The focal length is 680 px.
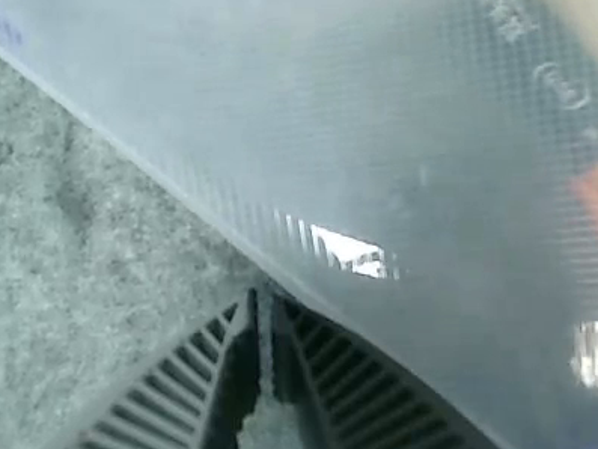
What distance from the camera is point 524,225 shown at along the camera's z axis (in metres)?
0.132

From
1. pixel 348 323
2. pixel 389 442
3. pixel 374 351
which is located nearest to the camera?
pixel 389 442

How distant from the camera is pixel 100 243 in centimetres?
14.1

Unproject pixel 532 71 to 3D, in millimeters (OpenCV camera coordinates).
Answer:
(47, -31, 135)

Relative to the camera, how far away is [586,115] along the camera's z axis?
0.132 metres

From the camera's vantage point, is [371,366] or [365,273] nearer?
[371,366]

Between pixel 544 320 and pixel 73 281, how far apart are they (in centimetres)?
9.4

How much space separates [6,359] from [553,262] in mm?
110

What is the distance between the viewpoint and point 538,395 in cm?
12.8

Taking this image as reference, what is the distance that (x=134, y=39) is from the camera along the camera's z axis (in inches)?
5.74

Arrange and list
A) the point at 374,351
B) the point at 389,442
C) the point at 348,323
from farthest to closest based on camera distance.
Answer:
the point at 348,323 → the point at 374,351 → the point at 389,442

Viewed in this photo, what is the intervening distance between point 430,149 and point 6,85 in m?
0.092

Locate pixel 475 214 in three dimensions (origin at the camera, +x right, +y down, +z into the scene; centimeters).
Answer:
(3.5, -0.2, 13.3)

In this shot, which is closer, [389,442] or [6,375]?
[389,442]

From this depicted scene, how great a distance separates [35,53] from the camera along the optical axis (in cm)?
14.8

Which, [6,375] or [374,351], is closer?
[374,351]

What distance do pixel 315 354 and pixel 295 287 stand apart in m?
0.026

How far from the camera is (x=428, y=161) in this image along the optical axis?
0.135 meters

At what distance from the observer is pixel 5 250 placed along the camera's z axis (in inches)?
5.66

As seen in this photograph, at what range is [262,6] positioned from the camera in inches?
5.64

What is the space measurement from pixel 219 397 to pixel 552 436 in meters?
0.064

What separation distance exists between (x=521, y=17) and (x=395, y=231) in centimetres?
5.1

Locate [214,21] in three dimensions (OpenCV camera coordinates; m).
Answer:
(-0.018, -0.043, 0.144)
